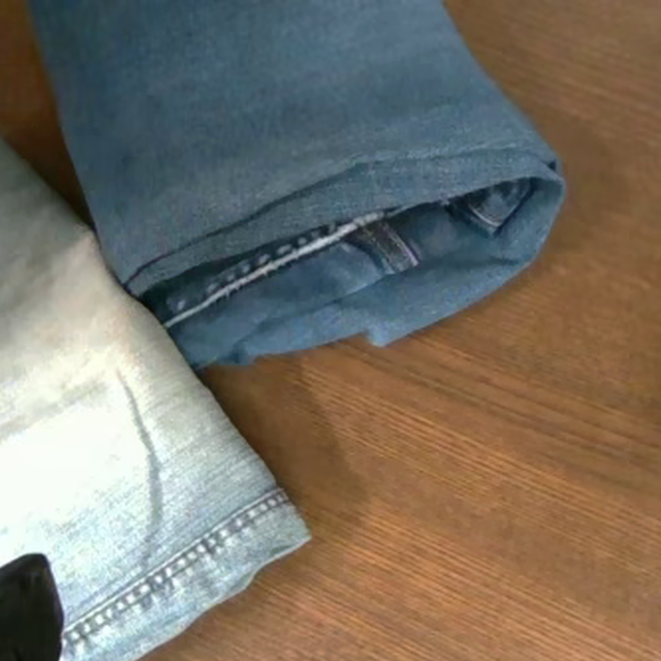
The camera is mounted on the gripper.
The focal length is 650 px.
What's the planar correction from the current tool axis to the blue denim near (320,179)?
2.2 centimetres to the left, 2.4 centimetres up
What distance along the pointing axis separates the jaws from the blue denim near (320,179)?
18.7 centimetres
